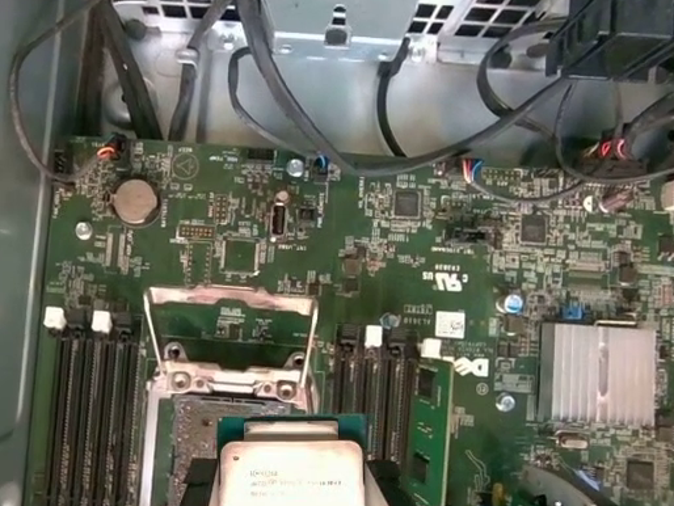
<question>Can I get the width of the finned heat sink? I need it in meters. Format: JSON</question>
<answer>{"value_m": 0.046}</answer>
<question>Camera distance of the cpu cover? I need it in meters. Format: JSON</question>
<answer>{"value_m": 0.224}</answer>
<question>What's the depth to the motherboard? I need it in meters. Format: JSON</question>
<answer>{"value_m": 0.235}</answer>
